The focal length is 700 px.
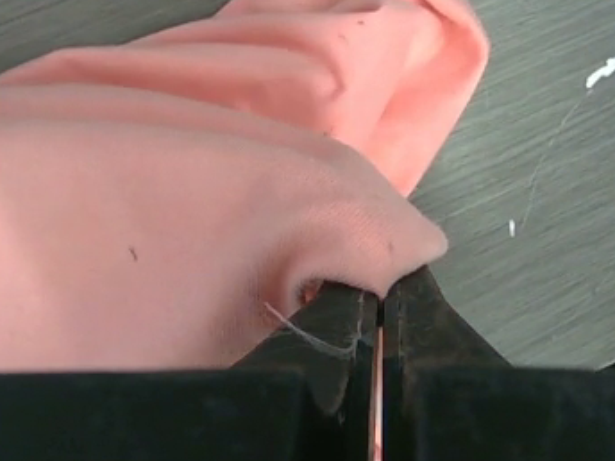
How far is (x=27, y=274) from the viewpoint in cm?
21.7

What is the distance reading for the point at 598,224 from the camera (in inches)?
13.43

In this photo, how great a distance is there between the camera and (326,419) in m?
0.044

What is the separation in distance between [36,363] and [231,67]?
0.385 ft

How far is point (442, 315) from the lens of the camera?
0.328 ft

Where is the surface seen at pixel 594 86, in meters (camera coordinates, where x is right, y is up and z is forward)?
(0.139, 0.069, 0.322)

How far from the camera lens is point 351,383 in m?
0.076

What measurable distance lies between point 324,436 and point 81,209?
0.579ft

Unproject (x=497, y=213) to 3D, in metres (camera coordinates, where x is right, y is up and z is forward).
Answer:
(0.092, 0.008, 0.330)

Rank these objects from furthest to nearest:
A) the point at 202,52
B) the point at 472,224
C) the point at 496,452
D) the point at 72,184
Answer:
the point at 472,224
the point at 202,52
the point at 72,184
the point at 496,452

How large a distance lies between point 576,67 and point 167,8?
0.188 metres

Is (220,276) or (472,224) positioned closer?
(220,276)

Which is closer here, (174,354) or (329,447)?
(329,447)

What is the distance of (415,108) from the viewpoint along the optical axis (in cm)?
28.1

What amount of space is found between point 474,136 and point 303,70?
0.105m

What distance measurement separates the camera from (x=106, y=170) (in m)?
0.204

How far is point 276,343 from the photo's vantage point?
0.299 ft

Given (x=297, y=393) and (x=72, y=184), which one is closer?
(x=297, y=393)

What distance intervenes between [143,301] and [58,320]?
0.102 ft

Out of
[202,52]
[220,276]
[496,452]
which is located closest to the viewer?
[496,452]

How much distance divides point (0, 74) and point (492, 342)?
249 mm

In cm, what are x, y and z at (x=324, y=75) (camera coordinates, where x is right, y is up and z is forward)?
(0.6, 5.6, 25.1)

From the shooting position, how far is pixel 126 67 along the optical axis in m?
0.263
